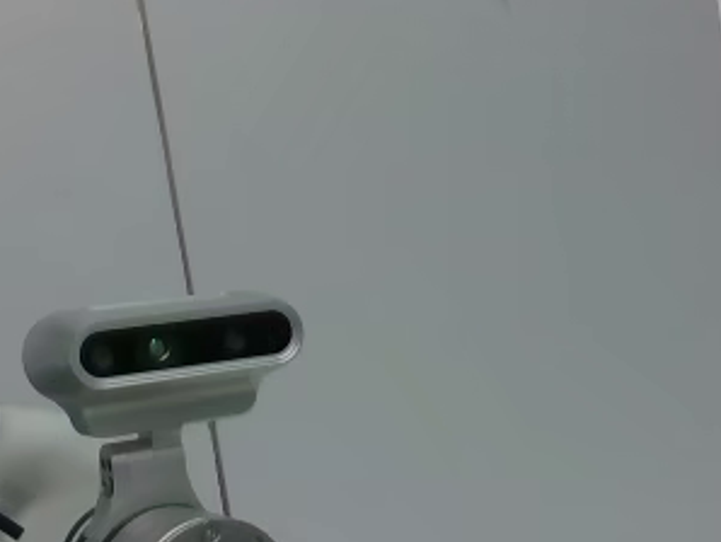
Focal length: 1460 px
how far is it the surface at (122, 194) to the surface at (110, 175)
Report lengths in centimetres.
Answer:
1.4 centimetres
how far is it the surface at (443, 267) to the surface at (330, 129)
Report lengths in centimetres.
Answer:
12.2 centimetres
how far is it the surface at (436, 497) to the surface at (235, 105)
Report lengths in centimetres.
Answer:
29.8 centimetres
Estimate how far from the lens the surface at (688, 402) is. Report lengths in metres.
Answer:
1.048 metres
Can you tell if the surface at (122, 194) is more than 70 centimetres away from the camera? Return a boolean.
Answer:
true
